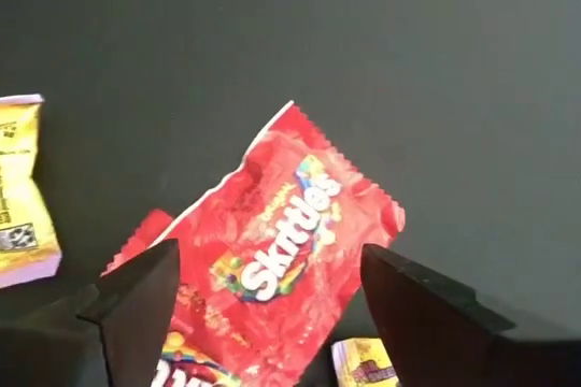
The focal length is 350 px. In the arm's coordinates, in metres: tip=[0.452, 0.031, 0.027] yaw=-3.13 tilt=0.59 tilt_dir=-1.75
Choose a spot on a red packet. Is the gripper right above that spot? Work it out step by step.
Red packet: pixel (271, 258)
Going straight down, the gripper lands at: (265, 256)
Error right in the image ≈ 0.002 m
Error up in the image ≈ 0.000 m
Image right, in the arm's axes = (cos(yaw), sin(yaw)) = (cos(-3.13), sin(-3.13)) = (-1.000, -0.012)
Image up, in the arm's axes = (-sin(yaw), cos(yaw)) = (0.012, -1.000)
Move = error right * image right + error up * image up = 0.002 * (-1.000, -0.012) + 0.000 * (0.012, -1.000) = (-0.002, 0.000) m
Target = tip + move = (0.452, 0.031) + (-0.002, 0.000) = (0.450, 0.031) m
Length of the move = sqrt((-0.002)^2 + 0.000^2) = 0.002 m
Lined up (within 0.02 m)? 0.002 < 0.02, so yes
